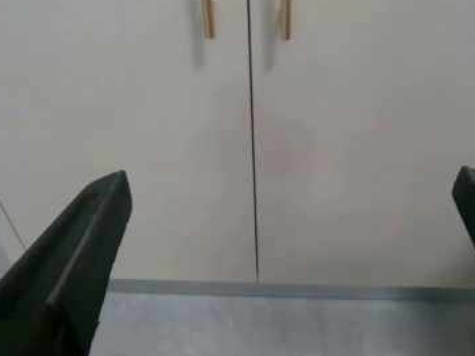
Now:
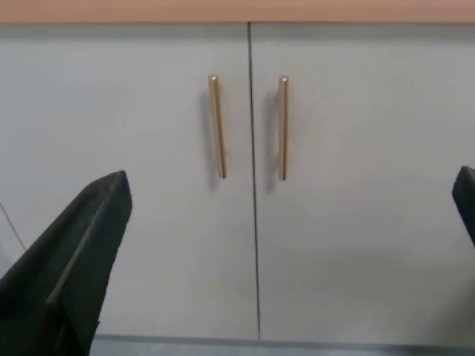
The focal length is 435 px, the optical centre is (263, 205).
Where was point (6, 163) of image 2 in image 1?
out of view
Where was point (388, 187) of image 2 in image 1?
[414, 61]
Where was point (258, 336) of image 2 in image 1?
[256, 279]
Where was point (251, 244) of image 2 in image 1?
[247, 148]
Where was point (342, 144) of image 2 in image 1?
out of view
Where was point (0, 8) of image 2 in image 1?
out of view
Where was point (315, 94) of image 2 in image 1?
out of view
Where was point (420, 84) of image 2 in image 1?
out of view
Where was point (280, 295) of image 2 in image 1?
[282, 221]
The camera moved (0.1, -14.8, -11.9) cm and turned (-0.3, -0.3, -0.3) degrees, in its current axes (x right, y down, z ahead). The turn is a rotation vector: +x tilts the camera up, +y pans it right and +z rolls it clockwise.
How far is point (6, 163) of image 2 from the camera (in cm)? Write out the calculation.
Match in image 1: out of view, so can't triangulate
Depth ~ 61.9 cm
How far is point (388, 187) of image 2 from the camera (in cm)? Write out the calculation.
Match in image 1: (414, 61)
Lens distortion: small
With the camera's turn undone = (414, 61) rotated by (0.3, 0.3, 0.3) degrees = (418, 59)
Parallax in y = 59 - 187 = -128 px
Pixels from centre = 59 - 205 = -146 px
Depth = (focal length * move down - pixels from centre * move ahead) / parallax = (435 * (-14.8) - (-146) * (-11.9)) / (-128) = (-6438 - 1737.4) / (-128) = -8175.4 / (-128) = 63.9 cm
